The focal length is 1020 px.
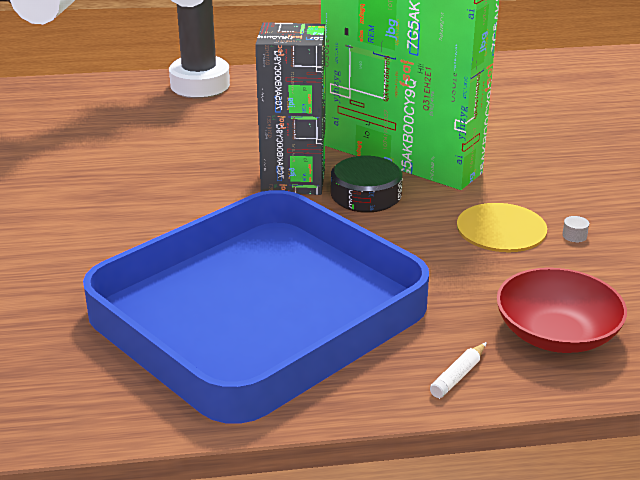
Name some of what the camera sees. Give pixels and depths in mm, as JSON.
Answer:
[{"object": "bowl", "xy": [561, 309], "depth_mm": 1019}, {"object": "marker", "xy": [456, 371], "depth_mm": 922}]

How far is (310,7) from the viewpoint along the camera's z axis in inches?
172.39

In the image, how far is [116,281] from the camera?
1040 millimetres

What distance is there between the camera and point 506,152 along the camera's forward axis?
131.8 cm

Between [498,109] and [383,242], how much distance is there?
0.456m

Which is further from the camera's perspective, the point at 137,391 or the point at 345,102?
the point at 345,102

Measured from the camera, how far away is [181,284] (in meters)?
1.059

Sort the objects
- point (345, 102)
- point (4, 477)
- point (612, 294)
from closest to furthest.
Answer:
point (4, 477)
point (612, 294)
point (345, 102)

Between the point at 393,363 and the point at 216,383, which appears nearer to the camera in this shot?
the point at 216,383

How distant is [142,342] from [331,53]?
49.5 centimetres

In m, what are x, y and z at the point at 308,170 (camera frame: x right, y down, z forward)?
(-0.014, -0.082, 1.207)

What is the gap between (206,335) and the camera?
98.5 cm

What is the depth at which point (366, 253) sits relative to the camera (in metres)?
1.081

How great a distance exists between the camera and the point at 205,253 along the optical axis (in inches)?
43.67

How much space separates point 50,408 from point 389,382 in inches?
11.97

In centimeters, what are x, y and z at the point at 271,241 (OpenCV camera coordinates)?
(-5.4, 0.2, 113.0)

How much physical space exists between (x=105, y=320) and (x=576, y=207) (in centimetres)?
56.7

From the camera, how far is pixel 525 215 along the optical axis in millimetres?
1175
